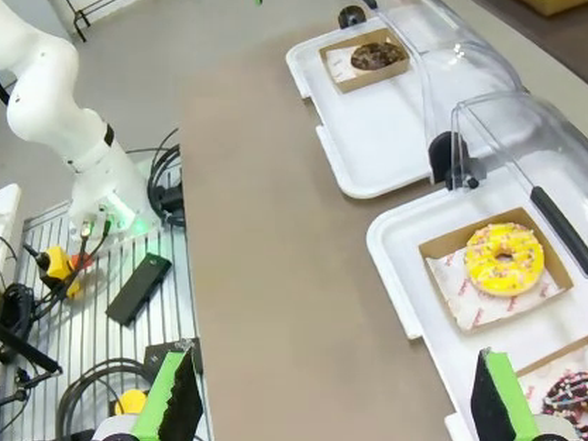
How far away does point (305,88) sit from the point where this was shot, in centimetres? About 88.5 centimetres.
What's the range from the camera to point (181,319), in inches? About 34.1 inches.
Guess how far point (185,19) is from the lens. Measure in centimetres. About 321.6 centimetres.
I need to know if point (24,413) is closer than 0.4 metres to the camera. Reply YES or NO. NO.
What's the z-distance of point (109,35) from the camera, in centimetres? About 350.5 centimetres.
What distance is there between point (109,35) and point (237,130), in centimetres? About 314.7 centimetres.
